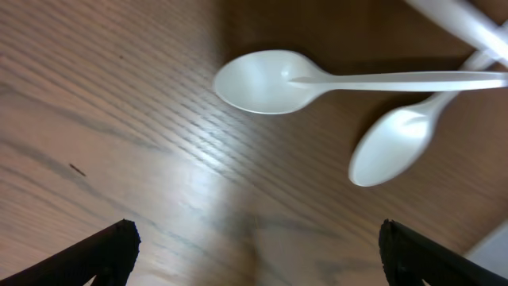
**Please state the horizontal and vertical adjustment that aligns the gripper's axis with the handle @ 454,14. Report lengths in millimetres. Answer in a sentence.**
In the end effector's frame, pointing the fingers straight at the handle @ 454,14 calls for a shift of 105 mm right and 74 mm up.

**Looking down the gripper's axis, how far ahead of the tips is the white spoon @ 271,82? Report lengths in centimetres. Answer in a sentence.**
Along the tool axis, the white spoon @ 271,82 sits beyond the tool tip by 8.3 cm.

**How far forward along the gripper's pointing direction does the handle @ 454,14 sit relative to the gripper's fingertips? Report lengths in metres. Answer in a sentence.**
Along the gripper's pointing direction, the handle @ 454,14 lies ahead of the fingertips by 0.080 m.

